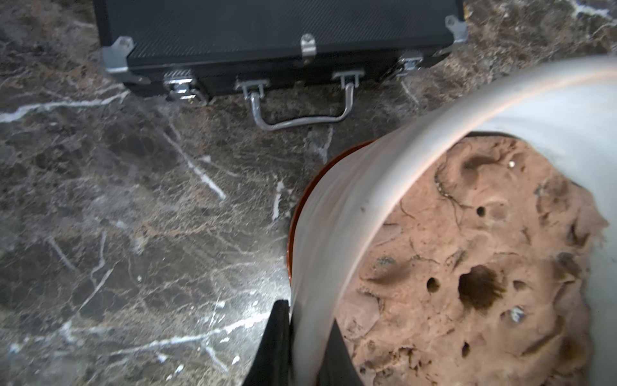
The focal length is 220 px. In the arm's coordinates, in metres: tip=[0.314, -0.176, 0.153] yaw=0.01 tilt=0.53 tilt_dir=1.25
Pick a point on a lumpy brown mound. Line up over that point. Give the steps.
Lumpy brown mound: pixel (467, 268)
Where the gripper would land: (279, 241)
Offset right in the picture ≈ 0.087 m
Offset up in the picture ≈ 0.011 m (as if seen from straight overhead; perspective puts the point's pixel below the landing spot)
Picture right, in the arm's axes = (cos(yaw), sin(yaw)) = (cos(0.01), sin(0.01)) = (1.000, 0.010)
Picture up, in the arm's axes = (-sin(yaw), cos(yaw)) = (-0.010, 1.000)
Move = offset right × picture right + offset up × picture up = 0.087 × (1.000, 0.010) + 0.011 × (-0.010, 1.000) = (0.087, 0.012) m
Goal = tip + move = (0.314, -0.176) + (0.087, 0.012) = (0.401, -0.164) m
Distance to move = √(0.087² + 0.012²) = 0.088 m
Lined up already (within 0.02 m)? 0.088 ≥ 0.02, so no
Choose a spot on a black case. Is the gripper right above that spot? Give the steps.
Black case: pixel (267, 30)
Where the gripper would land: (279, 241)
Offset right in the picture ≈ -0.014 m
Offset up in the picture ≈ 0.168 m
Picture right, in the arm's axes = (cos(yaw), sin(yaw)) = (cos(0.01), sin(0.01)) = (1.000, 0.010)
Picture up, in the arm's axes = (-sin(yaw), cos(yaw)) = (-0.010, 1.000)
Move = offset right × picture right + offset up × picture up = -0.014 × (1.000, 0.010) + 0.168 × (-0.010, 1.000) = (-0.016, 0.168) m
Goal = tip + move = (0.314, -0.176) + (-0.016, 0.168) = (0.298, -0.008) m
Distance to move = √((-0.016)² + 0.168²) = 0.169 m
Lined up (within 0.02 m)? 0.169 ≥ 0.02, so no
